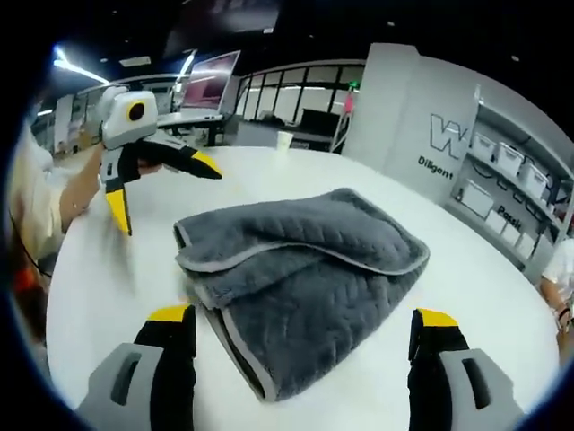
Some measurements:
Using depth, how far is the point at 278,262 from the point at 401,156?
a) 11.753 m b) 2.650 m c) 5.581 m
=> b
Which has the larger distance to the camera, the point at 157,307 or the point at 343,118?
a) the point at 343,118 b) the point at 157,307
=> a
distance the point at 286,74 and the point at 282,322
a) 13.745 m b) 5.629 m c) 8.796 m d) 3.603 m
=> b
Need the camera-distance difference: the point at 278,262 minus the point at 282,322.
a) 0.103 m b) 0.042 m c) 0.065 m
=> b
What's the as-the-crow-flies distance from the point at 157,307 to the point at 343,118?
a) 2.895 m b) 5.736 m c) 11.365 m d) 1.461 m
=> a
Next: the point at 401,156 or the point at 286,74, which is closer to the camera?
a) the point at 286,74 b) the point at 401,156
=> b
